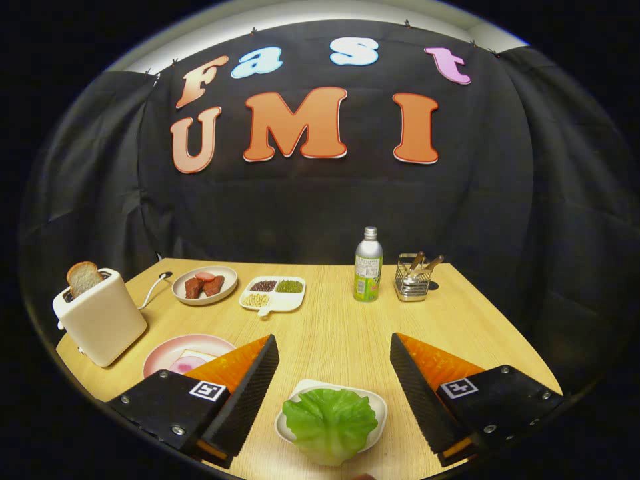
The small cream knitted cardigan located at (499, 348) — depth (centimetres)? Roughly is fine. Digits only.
No small cream knitted cardigan in this image.
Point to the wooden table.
(336, 327)
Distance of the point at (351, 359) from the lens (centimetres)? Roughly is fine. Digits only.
32
